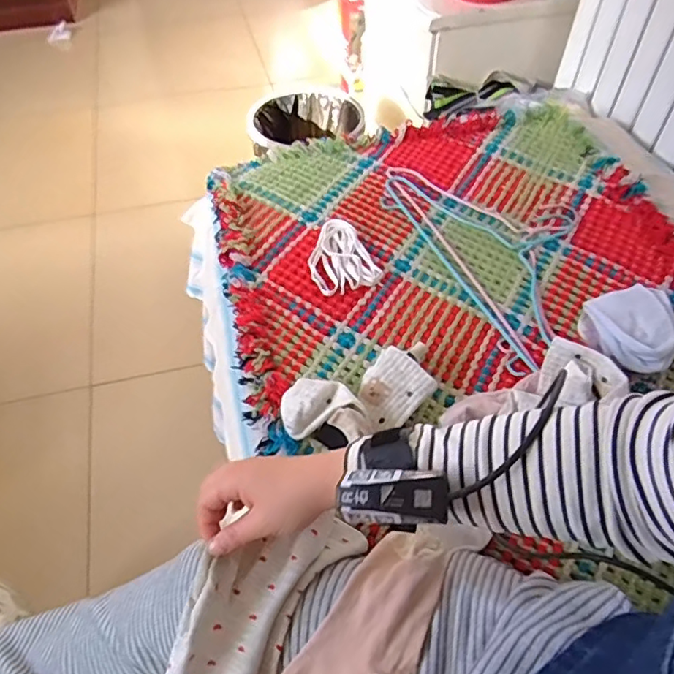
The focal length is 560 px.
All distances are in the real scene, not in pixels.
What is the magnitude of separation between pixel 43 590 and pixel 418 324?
72.1 cm

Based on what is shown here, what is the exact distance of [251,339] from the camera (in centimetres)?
68.3

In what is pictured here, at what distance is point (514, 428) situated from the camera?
1.242 feet

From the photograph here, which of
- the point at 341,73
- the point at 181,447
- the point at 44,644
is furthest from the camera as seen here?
the point at 341,73

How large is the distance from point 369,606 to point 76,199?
147.4cm

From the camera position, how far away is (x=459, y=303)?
739 millimetres

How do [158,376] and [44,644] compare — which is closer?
[44,644]

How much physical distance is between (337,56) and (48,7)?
1158 mm

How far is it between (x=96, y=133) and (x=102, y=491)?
1201 mm

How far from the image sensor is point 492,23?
1188 millimetres

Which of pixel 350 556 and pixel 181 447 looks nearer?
pixel 350 556

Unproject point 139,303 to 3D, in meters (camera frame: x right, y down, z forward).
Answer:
(-0.449, -0.076, 1.266)

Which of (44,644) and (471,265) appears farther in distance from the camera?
(471,265)

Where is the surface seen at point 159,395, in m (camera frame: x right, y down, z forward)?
(-0.354, 0.118, 1.100)

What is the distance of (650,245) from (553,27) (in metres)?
0.68

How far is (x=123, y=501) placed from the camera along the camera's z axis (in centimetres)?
98.2

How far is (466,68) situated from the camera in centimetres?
122.5

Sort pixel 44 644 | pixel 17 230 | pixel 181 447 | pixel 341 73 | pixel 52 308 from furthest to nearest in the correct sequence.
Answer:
pixel 341 73, pixel 17 230, pixel 52 308, pixel 181 447, pixel 44 644

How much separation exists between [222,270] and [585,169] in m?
0.59

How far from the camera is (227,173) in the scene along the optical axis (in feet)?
2.98

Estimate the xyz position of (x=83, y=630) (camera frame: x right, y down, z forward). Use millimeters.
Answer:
(-264, 306, 556)

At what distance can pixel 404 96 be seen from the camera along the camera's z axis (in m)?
1.35

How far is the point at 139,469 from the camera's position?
40.22 inches
